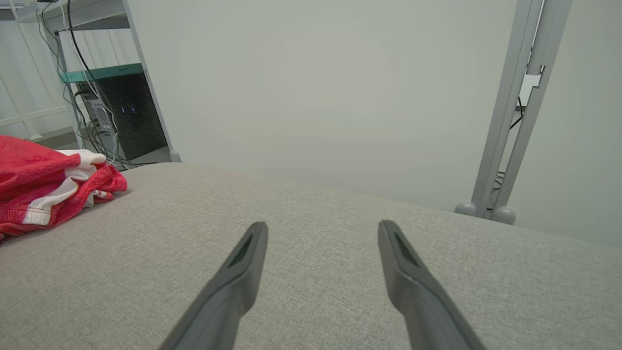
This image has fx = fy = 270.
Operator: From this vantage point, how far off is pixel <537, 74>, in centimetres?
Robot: 44.2 centimetres.
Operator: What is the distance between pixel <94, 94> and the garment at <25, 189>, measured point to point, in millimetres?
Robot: 1260 millimetres.
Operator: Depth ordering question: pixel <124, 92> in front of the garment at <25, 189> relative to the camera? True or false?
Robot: False.
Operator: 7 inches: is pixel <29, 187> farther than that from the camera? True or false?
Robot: True.
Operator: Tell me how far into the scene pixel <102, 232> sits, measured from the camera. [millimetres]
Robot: 302 millimetres.
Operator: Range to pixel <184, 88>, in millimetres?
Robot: 860 millimetres.
